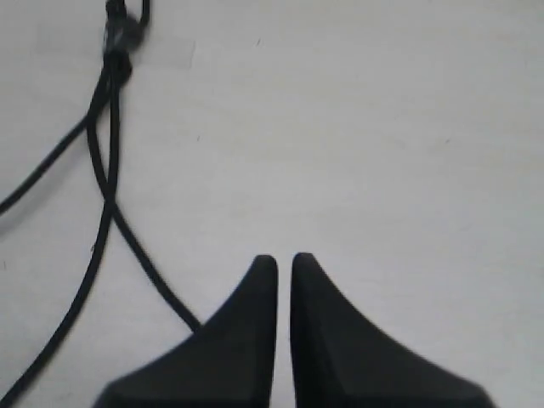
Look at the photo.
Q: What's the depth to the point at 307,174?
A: 32.8 cm.
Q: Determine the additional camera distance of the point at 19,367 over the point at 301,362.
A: 18.0 cm.
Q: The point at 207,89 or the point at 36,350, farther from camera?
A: The point at 207,89.
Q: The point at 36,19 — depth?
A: 37.9 cm.
